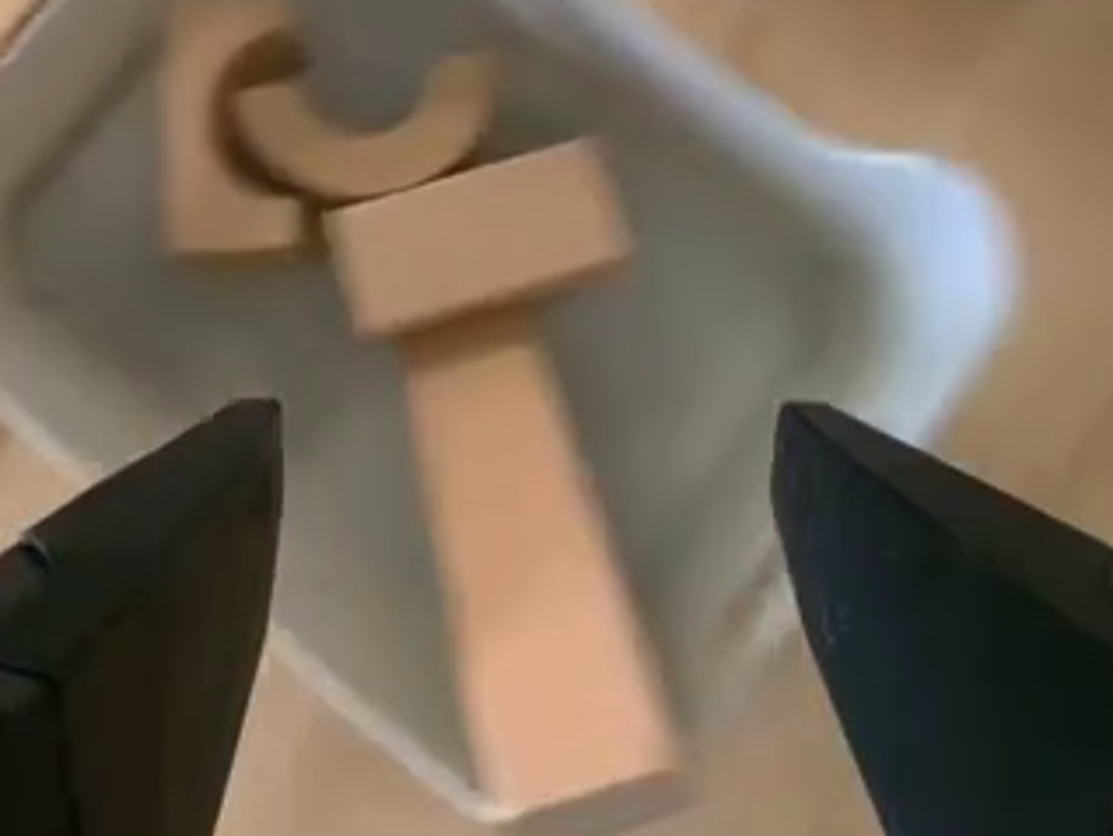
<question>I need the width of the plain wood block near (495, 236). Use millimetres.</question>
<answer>30 millimetres</answer>
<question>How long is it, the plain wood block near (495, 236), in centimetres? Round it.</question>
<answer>6 centimetres</answer>
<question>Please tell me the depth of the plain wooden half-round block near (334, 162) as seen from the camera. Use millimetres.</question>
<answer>262 millimetres</answer>
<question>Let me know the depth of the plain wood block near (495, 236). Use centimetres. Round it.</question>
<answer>26 centimetres</answer>
